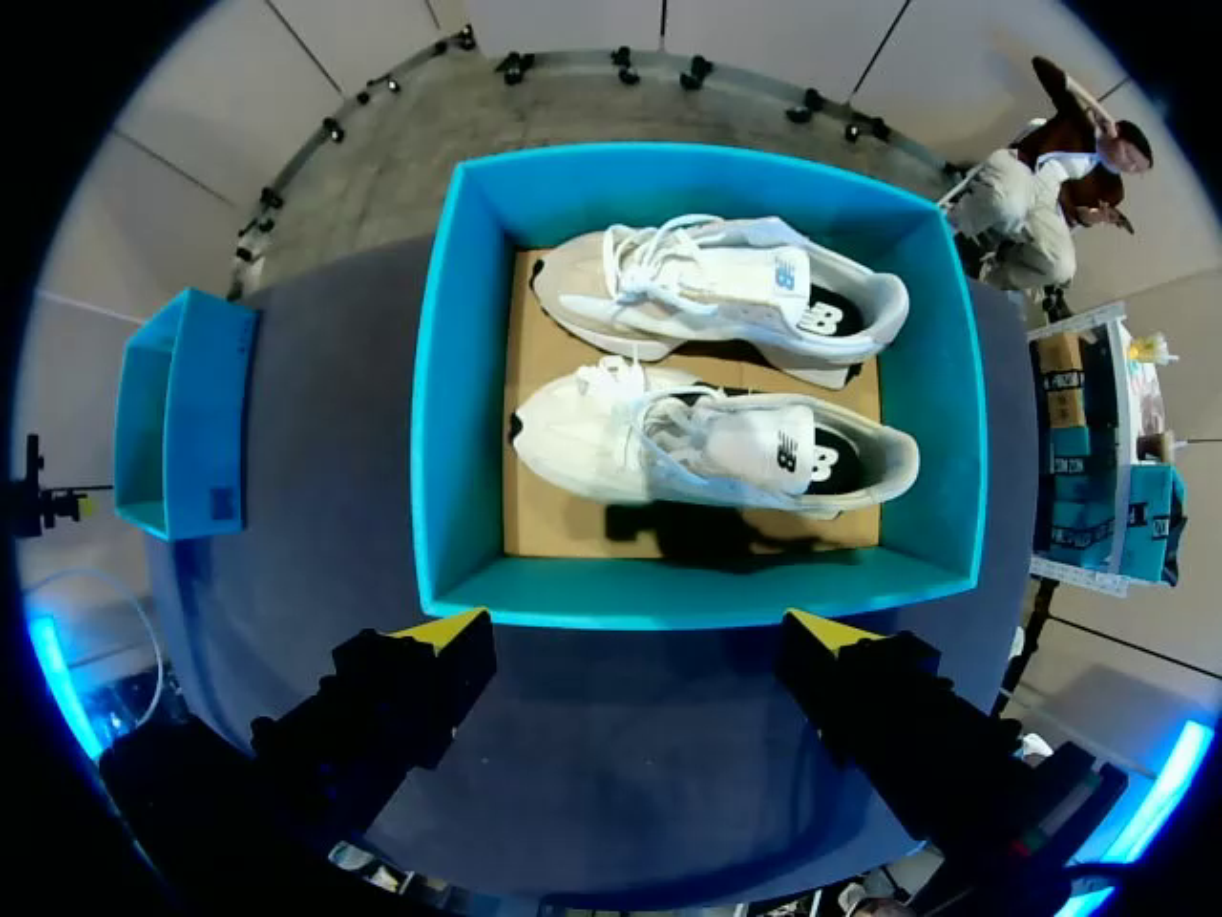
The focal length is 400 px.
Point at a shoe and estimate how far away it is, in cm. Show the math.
Pixel: (621, 430)
Endpoints: (702, 503), (725, 390)
Span in the image = sqrt((725 - 702)^2 + (503 - 390)^2) = 115 px
Physical span ≈ 7.1 cm
Depth = focal length * physical span / span in the image = 400 * 7.1 / 115 = 24.7 cm
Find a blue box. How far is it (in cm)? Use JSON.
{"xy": [531, 199], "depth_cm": 25.2}
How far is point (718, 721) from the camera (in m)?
0.346
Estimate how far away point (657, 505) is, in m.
0.339
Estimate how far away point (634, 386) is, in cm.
25.0
